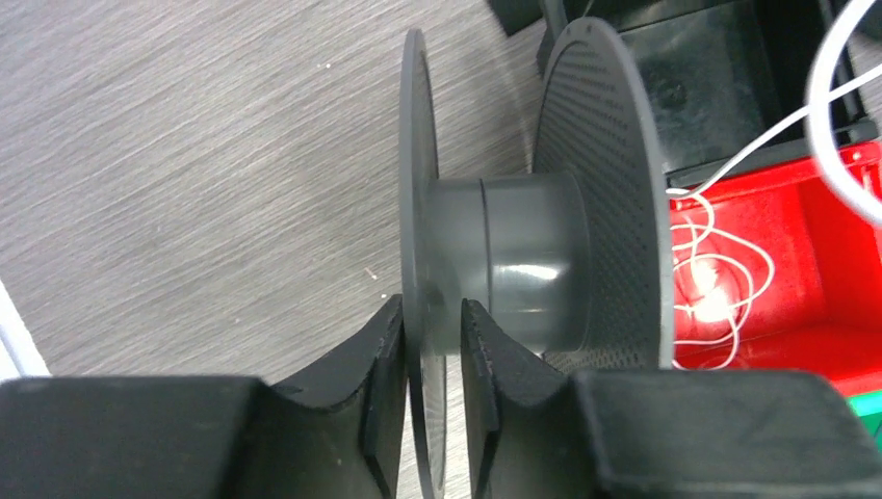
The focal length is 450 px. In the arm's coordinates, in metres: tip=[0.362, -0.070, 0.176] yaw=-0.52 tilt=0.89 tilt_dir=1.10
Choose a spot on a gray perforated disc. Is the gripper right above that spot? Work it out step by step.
Gray perforated disc: at (595, 137)
Going straight down, the gripper lands at: (433, 305)
Error right in the picture ≈ 0.052 m
Error up in the picture ≈ 0.055 m
Picture right, in the arm's axes = (cos(yaw), sin(yaw)) = (cos(-0.52), sin(-0.52)) = (0.868, -0.497)
Picture up, in the arm's axes = (-sin(yaw), cos(yaw)) = (0.497, 0.868)
Move = error right · picture right + error up · picture up = 0.052 · (0.868, -0.497) + 0.055 · (0.497, 0.868) = (0.072, 0.022) m
Goal = tip + move = (0.362, -0.070) + (0.072, 0.022) = (0.434, -0.048) m
Distance to move = √(0.072² + 0.022²) = 0.075 m
Lined up (within 0.02 m)? 0.075 ≥ 0.02, so no
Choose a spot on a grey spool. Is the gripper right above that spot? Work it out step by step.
Grey spool: at (543, 244)
Going straight down, the gripper lands at: (433, 305)
Error right in the picture ≈ 0.038 m
Error up in the picture ≈ 0.020 m
Picture right, in the arm's axes = (cos(yaw), sin(yaw)) = (cos(-0.52), sin(-0.52)) = (0.868, -0.497)
Picture up, in the arm's axes = (-sin(yaw), cos(yaw)) = (0.497, 0.868)
Move = error right · picture right + error up · picture up = 0.038 · (0.868, -0.497) + 0.020 · (0.497, 0.868) = (0.043, -0.002) m
Goal = tip + move = (0.362, -0.070) + (0.043, -0.002) = (0.405, -0.072) m
Distance to move = √(0.043² + (-0.002)²) = 0.043 m
Lined up (within 0.02 m)? 0.043 ≥ 0.02, so no
